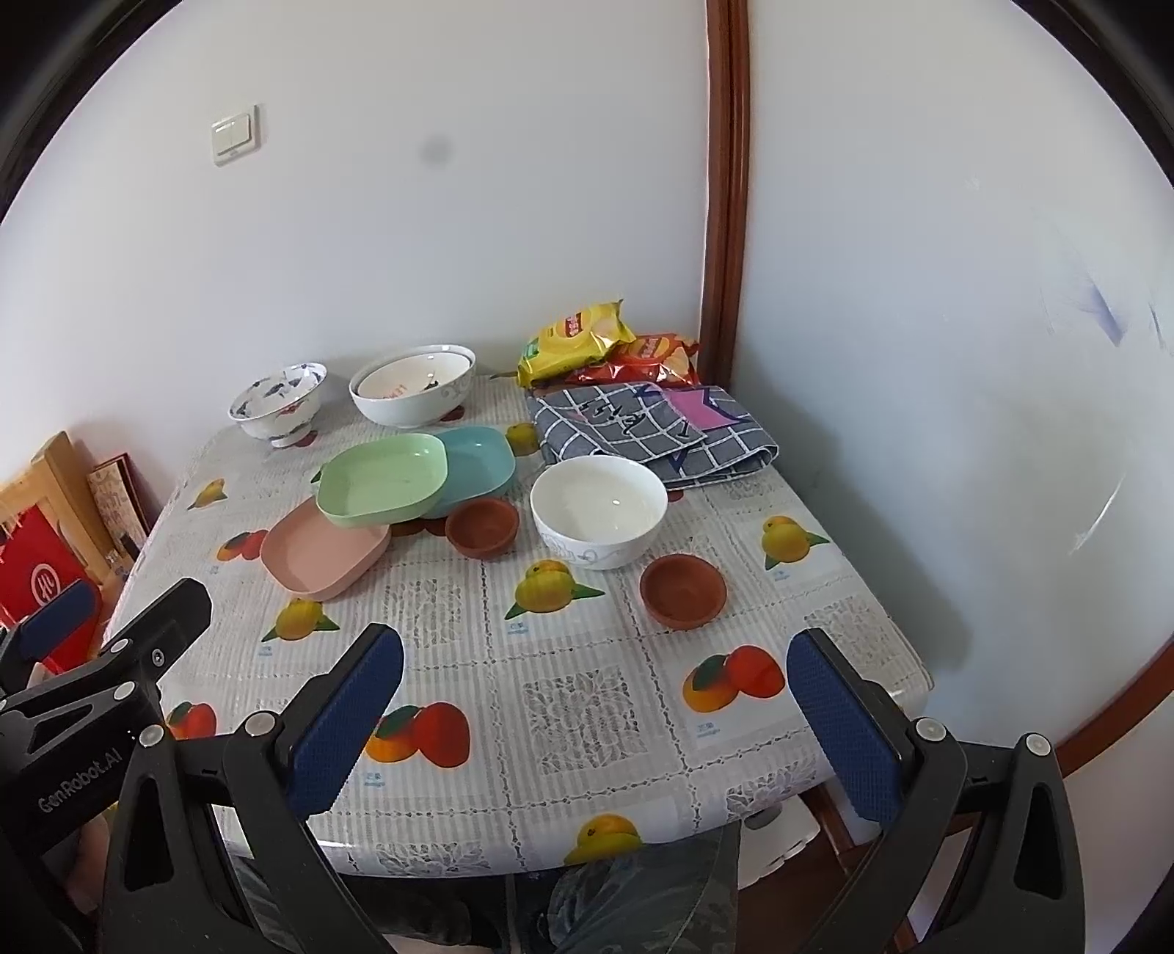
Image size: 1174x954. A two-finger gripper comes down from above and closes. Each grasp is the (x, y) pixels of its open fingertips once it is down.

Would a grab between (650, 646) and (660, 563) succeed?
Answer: No

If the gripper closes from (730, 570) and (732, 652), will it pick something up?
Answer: No

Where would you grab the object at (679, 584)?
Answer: [[627, 604], [730, 613]]

